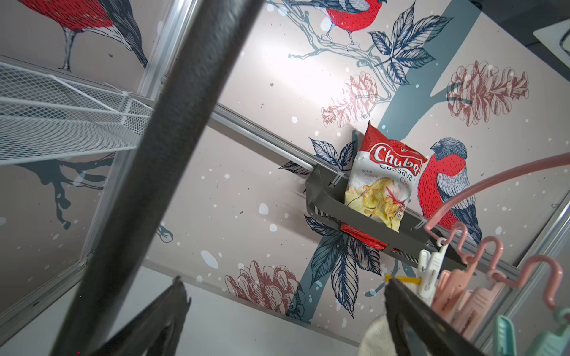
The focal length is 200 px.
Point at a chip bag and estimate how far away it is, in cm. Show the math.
Location: (386, 166)
Opposite edges: (353, 164), (413, 188)
Size in pixels = √((413 − 353)² + (188 − 164)²) = 65 px
Physical size ≈ 14.4 cm
Depth = focal length × physical size ÷ size in pixels = 200 × 14.4 ÷ 65 = 44.3 cm
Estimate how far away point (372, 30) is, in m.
0.505
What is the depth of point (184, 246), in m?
0.558
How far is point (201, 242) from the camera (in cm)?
56.3
